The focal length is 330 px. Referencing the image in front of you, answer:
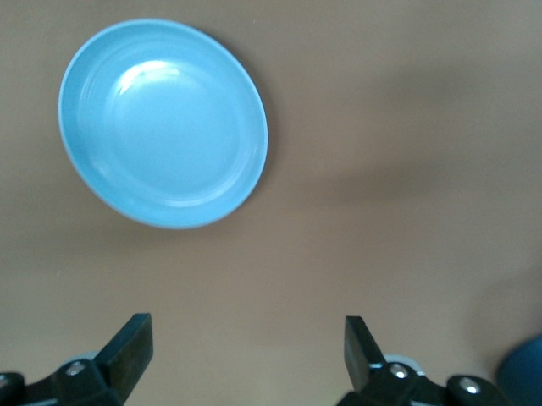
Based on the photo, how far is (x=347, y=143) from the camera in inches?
13.14

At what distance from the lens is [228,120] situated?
320 mm

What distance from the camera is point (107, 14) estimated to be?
0.29 meters

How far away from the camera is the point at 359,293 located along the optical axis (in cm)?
41.6

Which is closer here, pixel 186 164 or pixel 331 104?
pixel 331 104

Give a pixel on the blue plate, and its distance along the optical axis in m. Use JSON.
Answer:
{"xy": [162, 123], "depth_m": 0.323}

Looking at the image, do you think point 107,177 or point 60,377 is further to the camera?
point 107,177

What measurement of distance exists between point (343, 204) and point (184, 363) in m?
0.33

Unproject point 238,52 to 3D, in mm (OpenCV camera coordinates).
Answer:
(-32, -140, 300)

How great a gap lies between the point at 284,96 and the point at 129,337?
0.26m

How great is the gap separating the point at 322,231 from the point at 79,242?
29.2cm

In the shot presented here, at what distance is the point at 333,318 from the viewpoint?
0.43 m

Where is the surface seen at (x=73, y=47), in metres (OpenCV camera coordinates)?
(-0.186, -0.146, 0.302)

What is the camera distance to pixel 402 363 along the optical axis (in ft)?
0.35

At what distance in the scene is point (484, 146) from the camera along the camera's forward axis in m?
0.33

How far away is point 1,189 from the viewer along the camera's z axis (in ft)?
1.20

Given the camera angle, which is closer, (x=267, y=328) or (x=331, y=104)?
(x=331, y=104)

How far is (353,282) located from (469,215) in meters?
0.15
